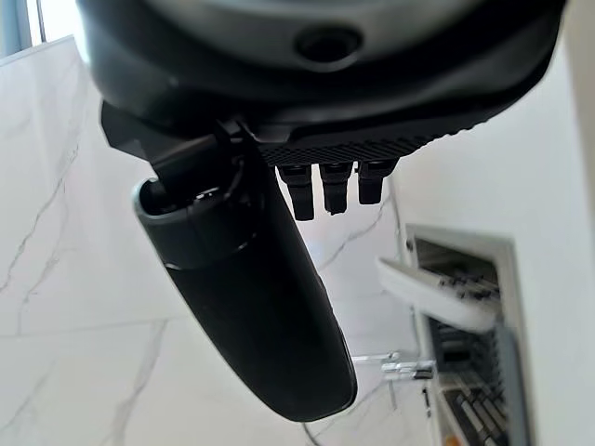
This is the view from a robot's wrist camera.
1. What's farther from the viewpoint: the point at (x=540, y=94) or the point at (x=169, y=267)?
The point at (x=540, y=94).
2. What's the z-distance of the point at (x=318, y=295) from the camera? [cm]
7.1 centimetres.
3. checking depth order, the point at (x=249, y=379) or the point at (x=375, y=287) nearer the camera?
The point at (x=249, y=379).
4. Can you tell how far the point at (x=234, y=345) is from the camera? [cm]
6.7 centimetres.
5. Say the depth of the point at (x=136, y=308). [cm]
75.5 centimetres.
